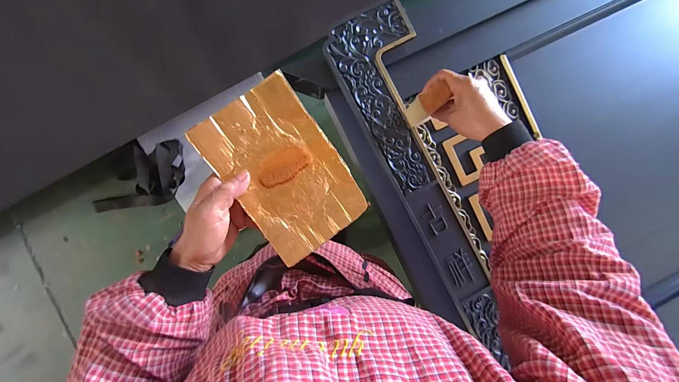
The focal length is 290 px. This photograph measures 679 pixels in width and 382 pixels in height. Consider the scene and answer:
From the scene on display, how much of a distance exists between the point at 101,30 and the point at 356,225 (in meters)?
1.097

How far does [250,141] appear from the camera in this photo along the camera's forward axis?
0.961ft

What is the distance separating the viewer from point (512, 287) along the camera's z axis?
11.44 inches

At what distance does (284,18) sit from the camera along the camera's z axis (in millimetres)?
1094

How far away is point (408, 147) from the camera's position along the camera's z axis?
0.460 m

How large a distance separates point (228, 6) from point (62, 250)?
1.115m

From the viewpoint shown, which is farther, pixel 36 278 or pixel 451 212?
pixel 36 278

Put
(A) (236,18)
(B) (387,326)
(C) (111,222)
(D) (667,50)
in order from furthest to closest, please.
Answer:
(C) (111,222) → (A) (236,18) → (D) (667,50) → (B) (387,326)

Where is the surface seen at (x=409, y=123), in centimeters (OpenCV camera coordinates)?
(11.0, -10.6, 45.2)

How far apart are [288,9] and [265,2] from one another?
8.3cm

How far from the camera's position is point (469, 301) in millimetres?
470

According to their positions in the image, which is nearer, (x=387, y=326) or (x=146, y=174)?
(x=387, y=326)

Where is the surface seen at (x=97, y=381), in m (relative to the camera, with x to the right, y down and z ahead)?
(-0.203, 0.159, 0.240)

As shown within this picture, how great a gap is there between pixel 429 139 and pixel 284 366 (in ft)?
1.460

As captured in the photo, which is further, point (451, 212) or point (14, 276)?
point (14, 276)

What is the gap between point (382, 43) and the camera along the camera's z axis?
45.5 centimetres

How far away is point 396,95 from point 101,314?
1.451 ft

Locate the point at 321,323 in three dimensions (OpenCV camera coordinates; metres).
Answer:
(-0.016, 0.117, 0.253)

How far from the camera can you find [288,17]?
1.093 metres

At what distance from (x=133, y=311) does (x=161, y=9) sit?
42.16 inches

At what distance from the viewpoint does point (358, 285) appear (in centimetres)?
37.4

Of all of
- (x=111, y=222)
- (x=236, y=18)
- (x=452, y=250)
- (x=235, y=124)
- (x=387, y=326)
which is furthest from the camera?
(x=111, y=222)

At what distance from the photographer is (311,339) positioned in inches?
9.39
